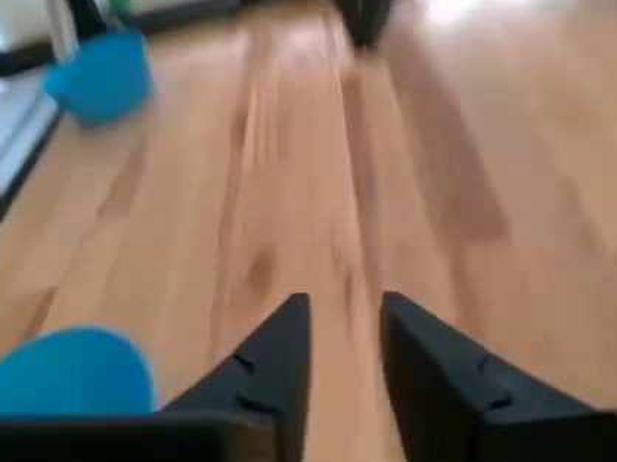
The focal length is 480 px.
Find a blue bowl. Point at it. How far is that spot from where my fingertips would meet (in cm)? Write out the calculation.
Where the fingertips would meet: pixel (350, 311), depth ≈ 10.9 cm
Blue bowl: pixel (104, 95), depth ≈ 48.8 cm
Forward = object depth - fingertip depth = 48.8 - 10.9 = 37.9 cm
Right of the fingertips ≈ -21.7 cm
Down from the fingertips ≈ -15.8 cm
Straight-line distance = sqrt(forward^2 + right^2 + down^2) = sqrt(37.9^2 + (-21.7)^2 + (-15.8)^2) = 46.4 cm
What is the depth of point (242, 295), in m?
0.295
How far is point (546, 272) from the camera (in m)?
0.250
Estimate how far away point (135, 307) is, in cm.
31.3
